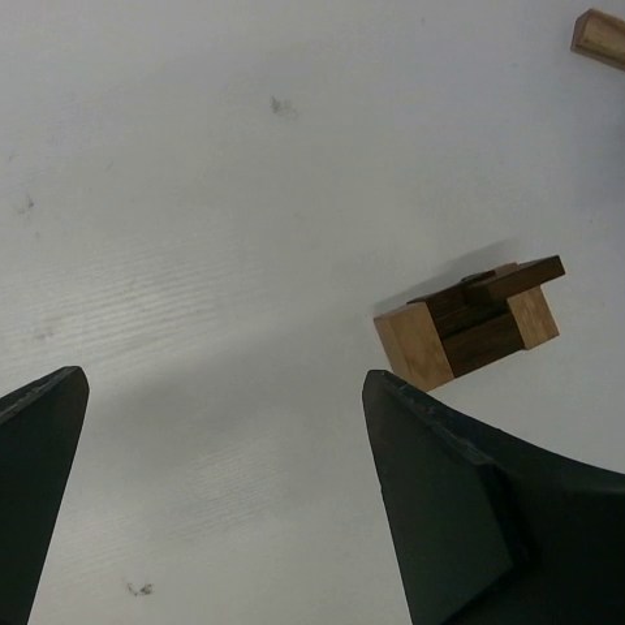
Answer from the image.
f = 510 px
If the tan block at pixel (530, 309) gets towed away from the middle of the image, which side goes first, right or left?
right
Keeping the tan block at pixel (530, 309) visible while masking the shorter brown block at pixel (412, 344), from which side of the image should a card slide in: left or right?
left
